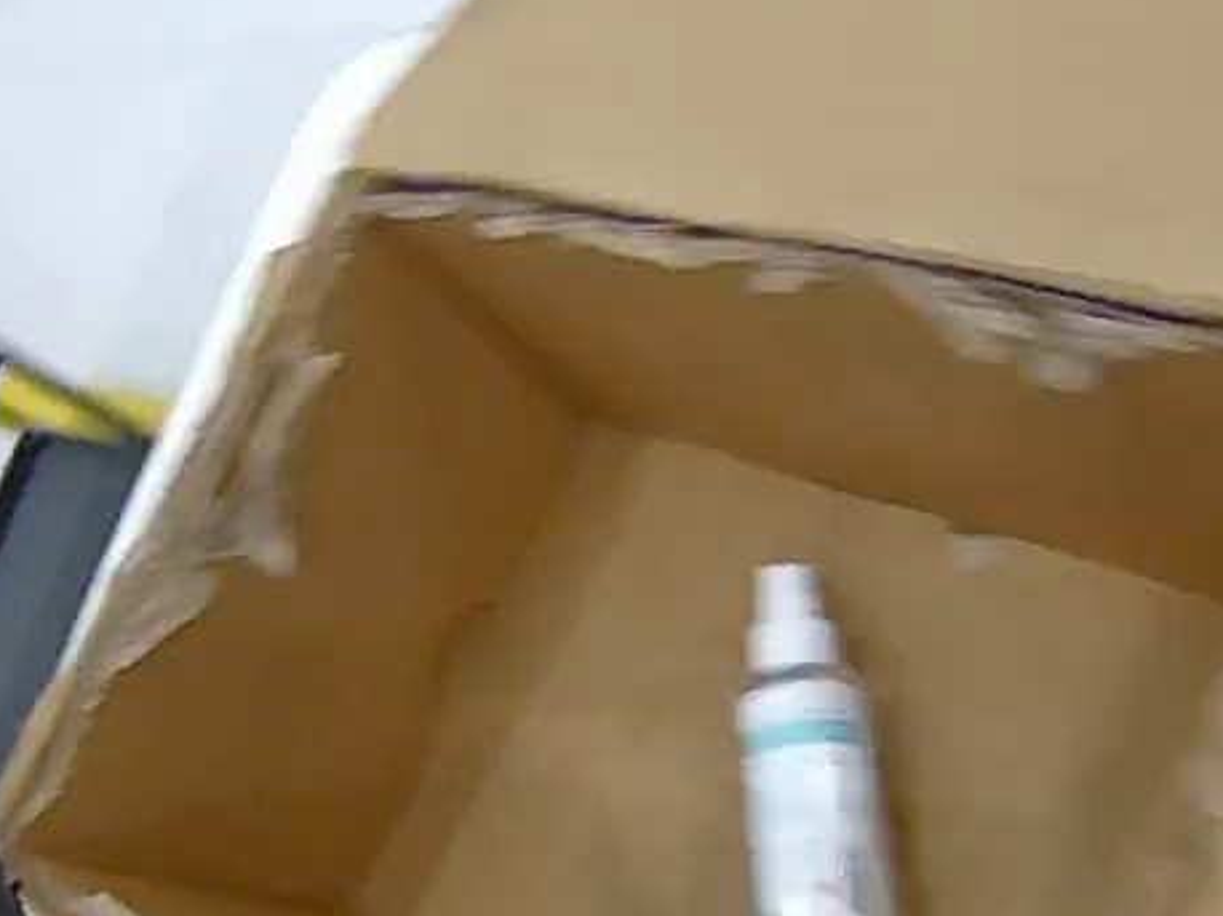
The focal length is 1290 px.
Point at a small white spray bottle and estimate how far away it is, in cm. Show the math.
Position in the image: (810, 810)
Endpoints: (743, 779), (879, 765)
Size in the image = sqrt((879 - 743)^2 + (779 - 765)^2) = 137 px
Physical size: about 4.1 cm
Depth = focal length * physical size / size in the image = 1290 * 4.1 / 137 = 38.6 cm
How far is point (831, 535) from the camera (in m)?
0.446
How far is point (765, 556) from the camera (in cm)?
45.7
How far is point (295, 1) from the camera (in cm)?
191.6
